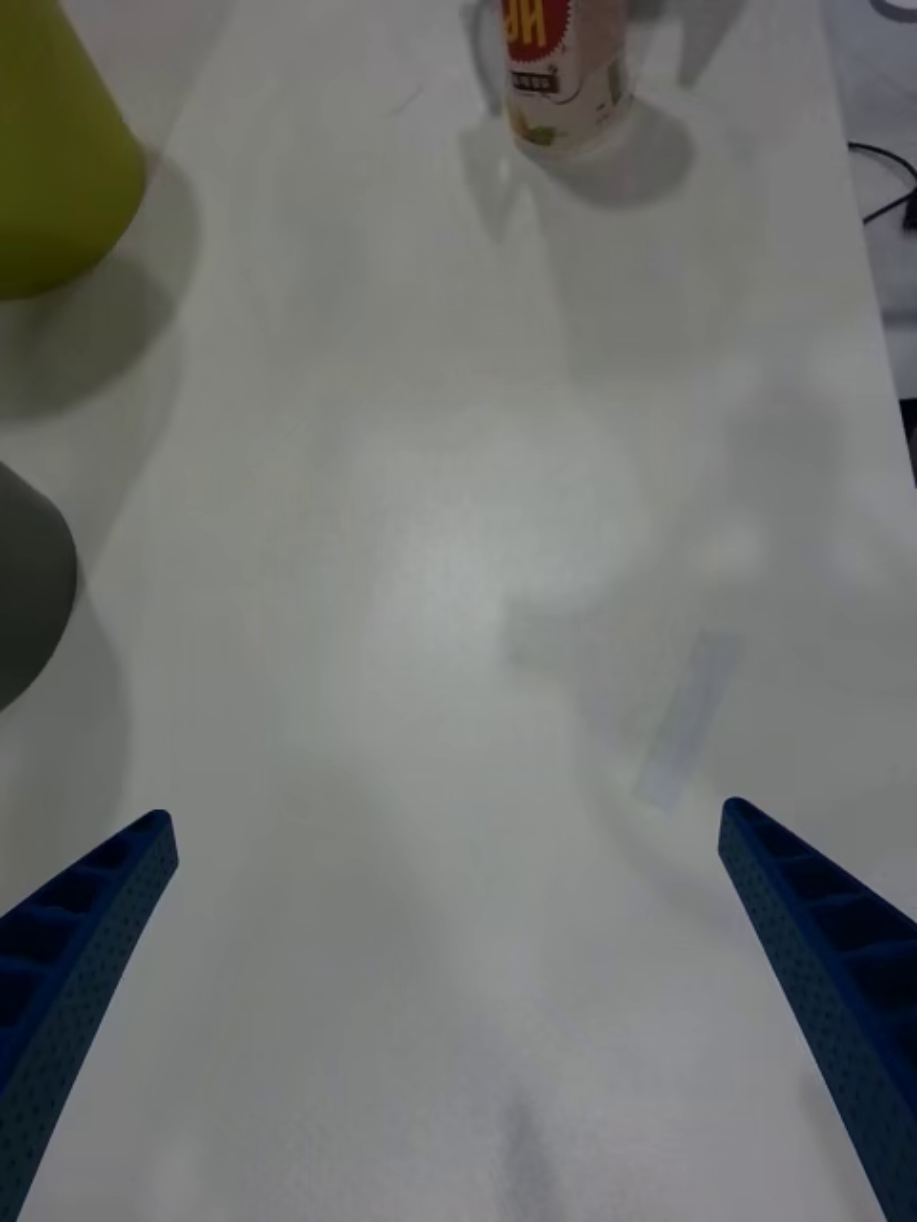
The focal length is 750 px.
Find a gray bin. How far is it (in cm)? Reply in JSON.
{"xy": [29, 571], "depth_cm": 37.8}
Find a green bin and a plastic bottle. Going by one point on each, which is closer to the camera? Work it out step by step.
Green bin: at (56, 153), depth ≈ 43.0 cm
Plastic bottle: at (560, 71), depth ≈ 37.1 cm
Comparison: 37.1 < 43.0
Closer to the camera: plastic bottle
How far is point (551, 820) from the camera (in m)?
0.325
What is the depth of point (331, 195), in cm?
46.3
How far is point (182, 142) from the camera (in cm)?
51.1
